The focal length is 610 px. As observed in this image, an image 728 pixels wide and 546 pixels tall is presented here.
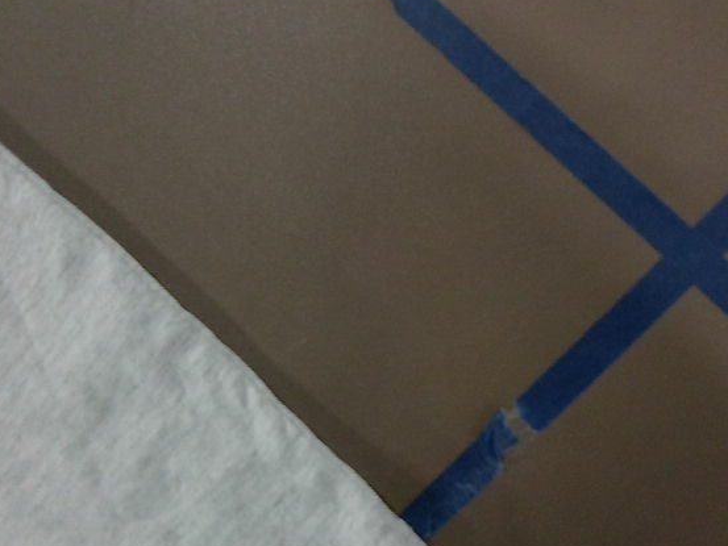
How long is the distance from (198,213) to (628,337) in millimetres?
123

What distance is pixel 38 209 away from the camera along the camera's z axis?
18.1cm

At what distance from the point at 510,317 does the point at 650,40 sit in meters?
0.08

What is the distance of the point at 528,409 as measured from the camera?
158mm

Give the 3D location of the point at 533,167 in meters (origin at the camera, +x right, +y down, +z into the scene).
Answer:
(0.045, -0.028, 0.162)

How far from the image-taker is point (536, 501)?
15.6cm

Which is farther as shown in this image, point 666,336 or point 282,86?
point 282,86

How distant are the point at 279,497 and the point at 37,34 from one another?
0.520 feet

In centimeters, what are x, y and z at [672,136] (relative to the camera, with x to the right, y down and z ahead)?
(8.0, -3.5, 15.7)

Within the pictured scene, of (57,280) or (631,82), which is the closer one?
(631,82)

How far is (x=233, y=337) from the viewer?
17.3cm

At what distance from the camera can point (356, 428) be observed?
0.543 feet

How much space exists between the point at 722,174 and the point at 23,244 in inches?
7.69

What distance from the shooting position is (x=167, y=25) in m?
0.18

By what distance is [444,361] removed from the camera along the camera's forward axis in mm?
163

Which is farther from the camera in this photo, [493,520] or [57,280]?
[57,280]

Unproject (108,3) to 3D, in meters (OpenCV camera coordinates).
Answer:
(-0.078, -0.082, 0.187)

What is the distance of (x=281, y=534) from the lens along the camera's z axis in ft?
0.54

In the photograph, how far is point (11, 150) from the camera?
189 millimetres

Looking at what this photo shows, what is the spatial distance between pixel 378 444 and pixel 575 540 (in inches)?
2.19

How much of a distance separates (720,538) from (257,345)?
12.9cm
